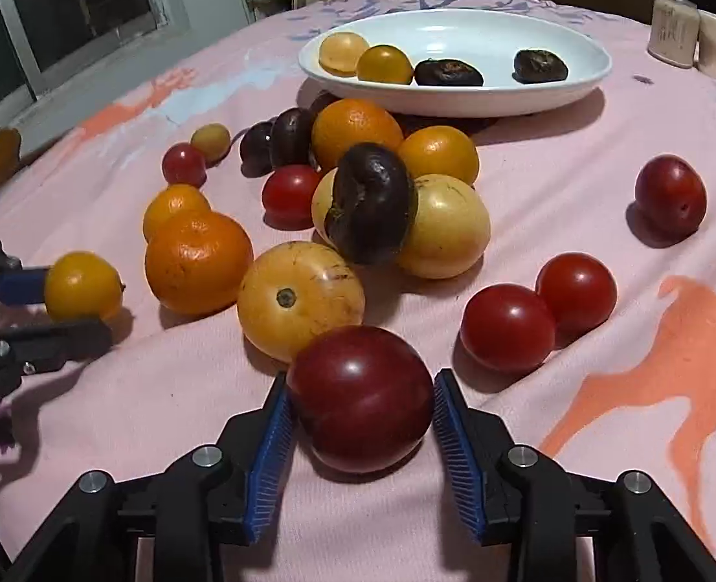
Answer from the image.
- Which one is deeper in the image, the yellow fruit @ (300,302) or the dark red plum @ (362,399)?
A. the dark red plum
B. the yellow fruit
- B.
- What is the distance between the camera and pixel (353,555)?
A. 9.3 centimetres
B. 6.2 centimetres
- A.
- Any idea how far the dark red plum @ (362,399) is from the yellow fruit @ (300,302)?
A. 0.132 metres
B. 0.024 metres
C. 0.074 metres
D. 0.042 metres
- D.
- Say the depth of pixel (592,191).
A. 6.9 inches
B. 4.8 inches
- A.
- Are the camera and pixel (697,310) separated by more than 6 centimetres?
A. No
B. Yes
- B.
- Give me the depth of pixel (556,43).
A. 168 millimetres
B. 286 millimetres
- B.
